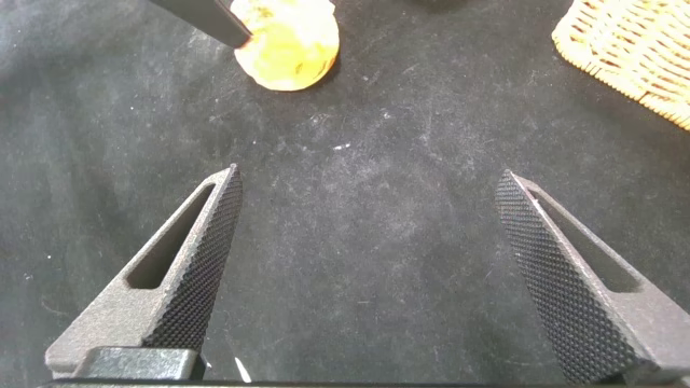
Operator: For this image, determine the depth of pixel (76, 61). Measure in m.
Robot: 0.337 metres
Operator: For this image, determine the depth of pixel (424, 248). Measure in m.
Robot: 0.196 metres
Operator: For this image, determine the depth of pixel (260, 36). Measure in m.
Robot: 0.225 metres
Operator: For this image, determine the depth of pixel (307, 328). Measure in m.
Robot: 0.194 metres
Operator: For this image, determine the depth of pixel (682, 118). Measure in m.
Robot: 0.185 metres
